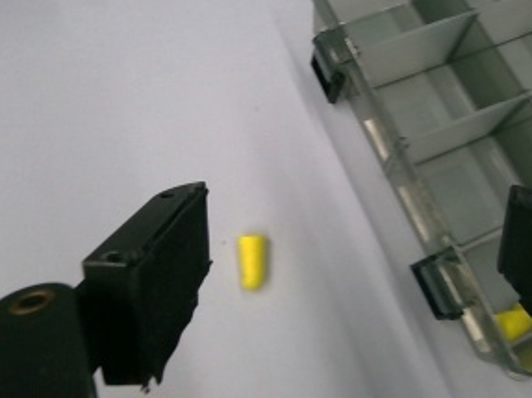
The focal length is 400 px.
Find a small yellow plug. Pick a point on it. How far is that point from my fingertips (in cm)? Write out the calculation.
Where the fingertips would meet: pixel (346, 199), depth ≈ 11.2 cm
Small yellow plug: pixel (251, 241), depth ≈ 18.4 cm
Ahead = object depth - fingertip depth = 18.4 - 11.2 = 7.2 cm
Right of the fingertips ≈ -3.8 cm
Down from the fingertips ≈ 2.4 cm
Distance = √(ahead² + right² + down²) = √(7.2² + (-3.8)² + 2.4²) = 8.5 cm
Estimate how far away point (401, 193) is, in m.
0.19
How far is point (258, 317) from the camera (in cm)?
18.4
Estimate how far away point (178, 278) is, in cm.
8.1
